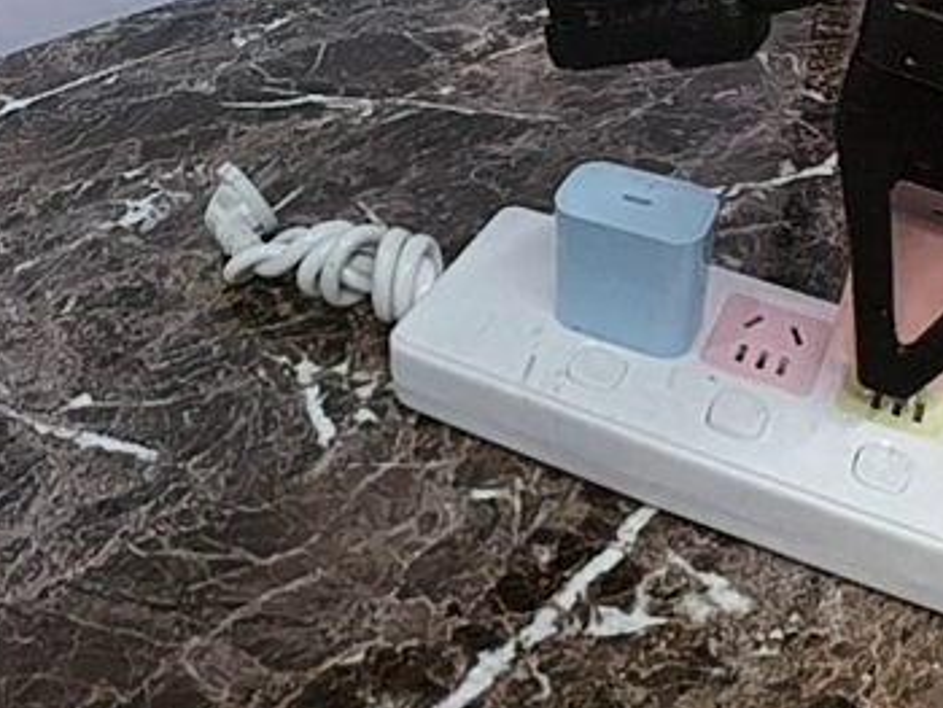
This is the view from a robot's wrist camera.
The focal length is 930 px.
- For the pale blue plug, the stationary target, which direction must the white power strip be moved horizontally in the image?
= left
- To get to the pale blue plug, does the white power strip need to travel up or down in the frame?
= up
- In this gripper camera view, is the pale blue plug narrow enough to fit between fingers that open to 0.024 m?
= No.
